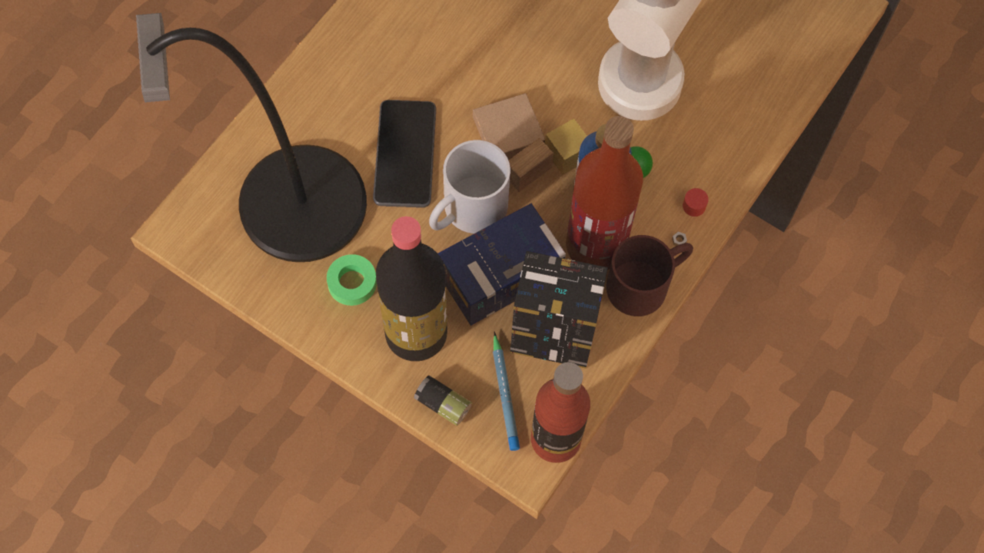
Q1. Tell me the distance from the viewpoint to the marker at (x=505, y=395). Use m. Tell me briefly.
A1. Estimated at 1.69 m.

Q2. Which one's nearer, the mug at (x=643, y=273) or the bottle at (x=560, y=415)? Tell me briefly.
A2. It's the bottle.

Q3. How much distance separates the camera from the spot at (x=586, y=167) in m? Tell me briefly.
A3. It's 1.59 m away.

